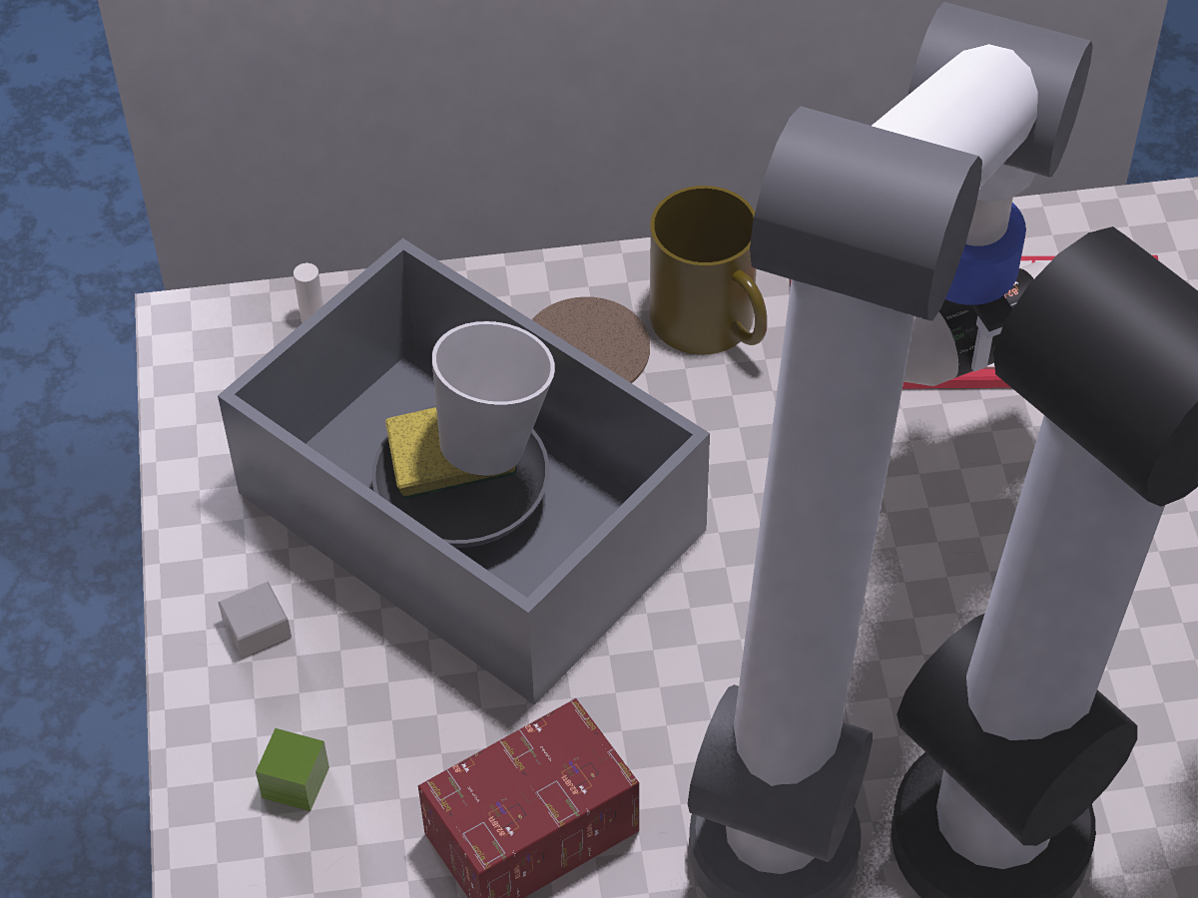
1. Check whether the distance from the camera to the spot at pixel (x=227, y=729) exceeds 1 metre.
Yes
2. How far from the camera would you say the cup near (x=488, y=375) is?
Roughly 1.82 metres
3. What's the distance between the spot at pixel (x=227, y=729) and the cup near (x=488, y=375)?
Roughly 0.32 metres
